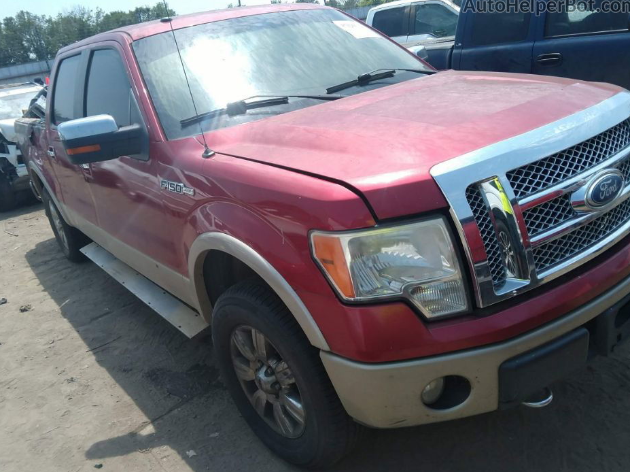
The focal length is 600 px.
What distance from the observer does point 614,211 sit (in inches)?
88.3

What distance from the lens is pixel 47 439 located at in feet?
10.2

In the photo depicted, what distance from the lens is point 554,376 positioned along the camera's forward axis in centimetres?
202

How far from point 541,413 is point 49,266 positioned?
486cm

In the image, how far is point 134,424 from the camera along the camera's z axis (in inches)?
123

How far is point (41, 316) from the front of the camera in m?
4.74

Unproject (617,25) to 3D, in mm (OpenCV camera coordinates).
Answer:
(2444, -1700, 4845)

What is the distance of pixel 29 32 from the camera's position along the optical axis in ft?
46.3

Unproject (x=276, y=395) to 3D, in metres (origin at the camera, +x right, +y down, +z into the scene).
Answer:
(-0.16, 0.67, 2.55)

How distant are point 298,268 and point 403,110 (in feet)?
3.01

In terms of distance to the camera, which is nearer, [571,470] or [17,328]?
[571,470]

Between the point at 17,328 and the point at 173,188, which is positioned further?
the point at 17,328

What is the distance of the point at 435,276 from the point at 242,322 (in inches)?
35.5

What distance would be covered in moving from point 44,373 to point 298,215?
2624 millimetres

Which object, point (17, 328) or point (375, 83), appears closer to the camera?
point (375, 83)

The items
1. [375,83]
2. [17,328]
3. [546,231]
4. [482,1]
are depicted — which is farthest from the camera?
[482,1]

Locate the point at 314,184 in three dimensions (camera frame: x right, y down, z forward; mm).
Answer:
(-2, -172, 2020)

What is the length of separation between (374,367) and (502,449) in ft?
3.08

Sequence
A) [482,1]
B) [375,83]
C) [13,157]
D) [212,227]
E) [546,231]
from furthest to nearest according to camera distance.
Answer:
[13,157] → [482,1] → [375,83] → [212,227] → [546,231]

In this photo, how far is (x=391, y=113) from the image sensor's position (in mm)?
2529

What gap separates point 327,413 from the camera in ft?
7.22

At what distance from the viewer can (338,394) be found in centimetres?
210

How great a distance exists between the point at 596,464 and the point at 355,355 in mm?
1144
